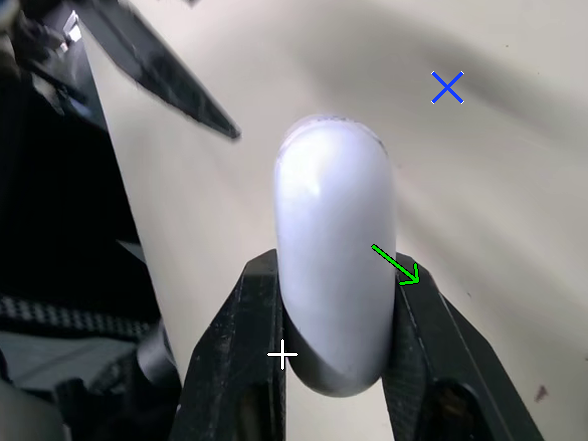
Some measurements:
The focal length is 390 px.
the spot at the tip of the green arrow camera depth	73 millimetres.
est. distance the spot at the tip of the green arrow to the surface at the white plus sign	28 millimetres.
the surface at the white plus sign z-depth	66 millimetres.
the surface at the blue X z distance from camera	232 millimetres.
